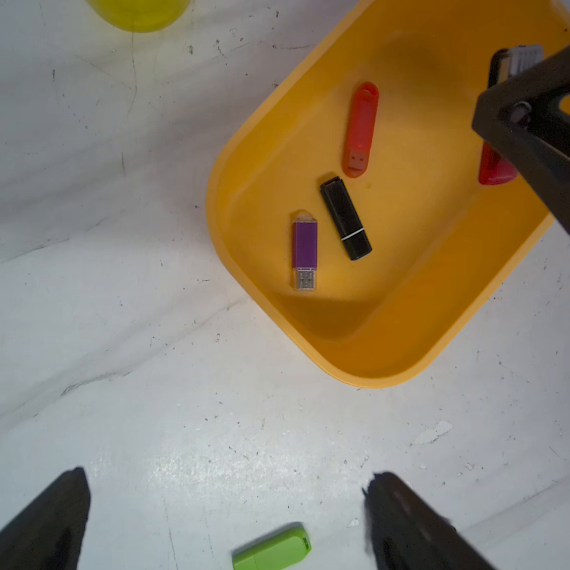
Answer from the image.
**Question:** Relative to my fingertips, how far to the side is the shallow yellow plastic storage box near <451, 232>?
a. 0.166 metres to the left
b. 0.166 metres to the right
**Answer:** b

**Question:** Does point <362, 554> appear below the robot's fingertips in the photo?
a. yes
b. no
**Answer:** a

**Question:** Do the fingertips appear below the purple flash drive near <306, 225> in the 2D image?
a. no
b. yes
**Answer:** b

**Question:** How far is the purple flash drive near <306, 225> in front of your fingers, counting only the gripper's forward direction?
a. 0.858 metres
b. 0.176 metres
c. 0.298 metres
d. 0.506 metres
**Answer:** b

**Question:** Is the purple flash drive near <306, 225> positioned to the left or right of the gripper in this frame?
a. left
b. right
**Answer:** b

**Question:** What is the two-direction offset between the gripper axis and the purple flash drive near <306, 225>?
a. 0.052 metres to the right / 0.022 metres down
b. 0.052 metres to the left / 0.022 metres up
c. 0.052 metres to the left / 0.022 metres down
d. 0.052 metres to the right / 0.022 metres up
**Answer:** d

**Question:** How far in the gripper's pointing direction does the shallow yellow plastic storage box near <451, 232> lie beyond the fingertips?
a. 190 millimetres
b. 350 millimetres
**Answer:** a

